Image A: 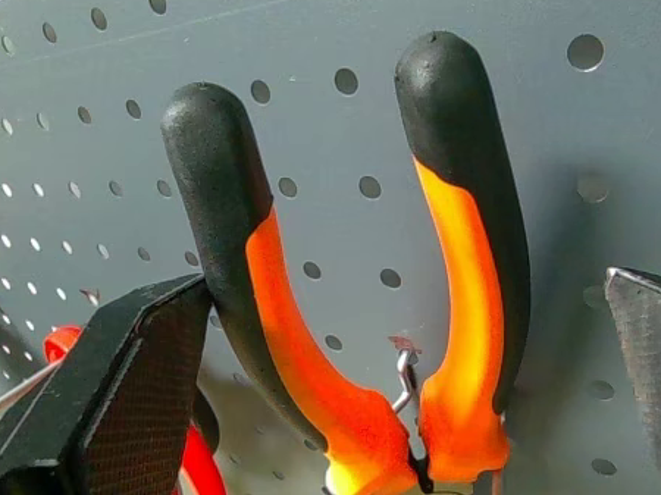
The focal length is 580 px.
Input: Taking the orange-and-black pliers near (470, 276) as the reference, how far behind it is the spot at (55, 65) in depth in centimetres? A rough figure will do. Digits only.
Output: 7
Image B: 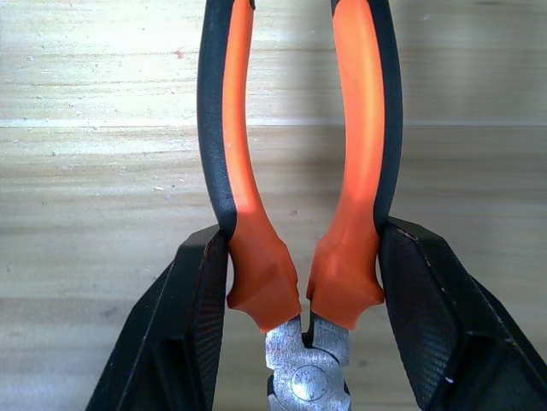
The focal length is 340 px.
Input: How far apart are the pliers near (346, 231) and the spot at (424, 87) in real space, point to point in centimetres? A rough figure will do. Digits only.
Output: 10
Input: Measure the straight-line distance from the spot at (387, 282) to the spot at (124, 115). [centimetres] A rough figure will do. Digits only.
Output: 14
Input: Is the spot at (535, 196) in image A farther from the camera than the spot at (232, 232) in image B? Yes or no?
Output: yes
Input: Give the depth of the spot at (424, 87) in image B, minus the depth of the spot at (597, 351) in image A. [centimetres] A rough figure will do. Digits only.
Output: 3
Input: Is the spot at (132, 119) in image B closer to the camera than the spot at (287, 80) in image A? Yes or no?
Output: no
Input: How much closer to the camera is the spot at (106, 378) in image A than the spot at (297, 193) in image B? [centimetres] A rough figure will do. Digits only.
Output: 8
